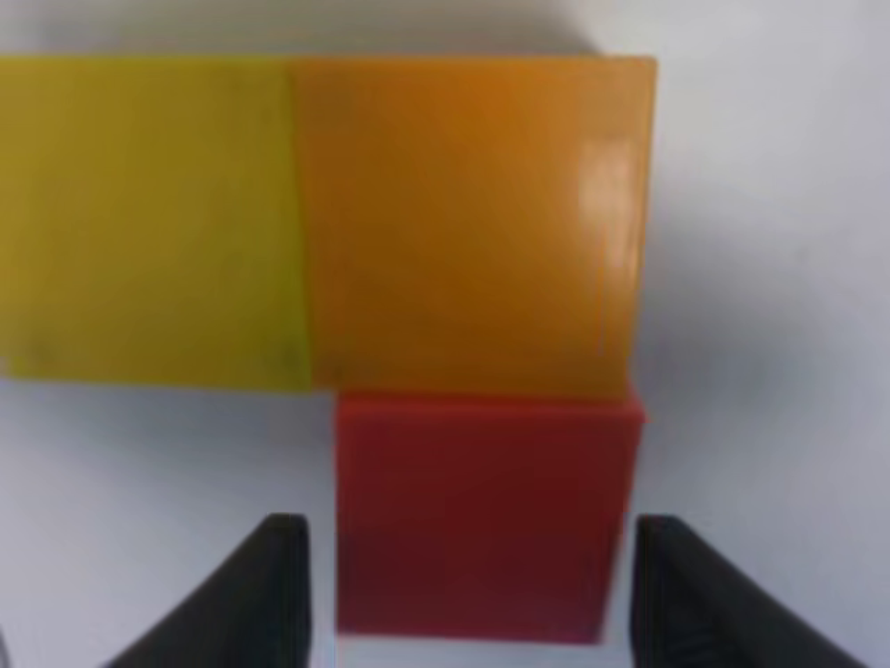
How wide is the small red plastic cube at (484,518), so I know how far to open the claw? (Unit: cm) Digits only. 4.1
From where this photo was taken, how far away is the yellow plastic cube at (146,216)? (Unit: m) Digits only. 0.111
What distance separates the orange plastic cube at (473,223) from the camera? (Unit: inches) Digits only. 4.2
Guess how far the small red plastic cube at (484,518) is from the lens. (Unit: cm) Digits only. 12.0
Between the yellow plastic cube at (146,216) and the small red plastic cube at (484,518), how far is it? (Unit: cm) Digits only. 6.1
